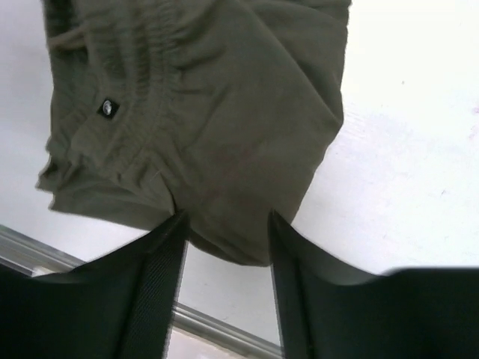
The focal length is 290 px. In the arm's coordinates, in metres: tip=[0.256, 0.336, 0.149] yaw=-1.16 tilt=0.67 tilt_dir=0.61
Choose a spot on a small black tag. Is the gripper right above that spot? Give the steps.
Small black tag: pixel (108, 108)
Where the gripper would land: (246, 184)
Offset right in the picture ~ -0.117 m
Offset up in the picture ~ 0.055 m
Picture right, in the arm's axes = (cos(yaw), sin(yaw)) = (cos(-1.16), sin(-1.16)) = (0.399, -0.917)
Picture up, in the arm's axes = (-sin(yaw), cos(yaw)) = (0.917, 0.399)
Move = offset right * picture right + offset up * picture up = -0.117 * (0.399, -0.917) + 0.055 * (0.917, 0.399) = (0.004, 0.129) m
Goal = tip + move = (0.256, 0.336) + (0.004, 0.129) = (0.260, 0.465) m
Length of the move = sqrt(0.004**2 + 0.129**2) = 0.129 m
Lined up (within 0.02 m)? 0.129 >= 0.02, so no
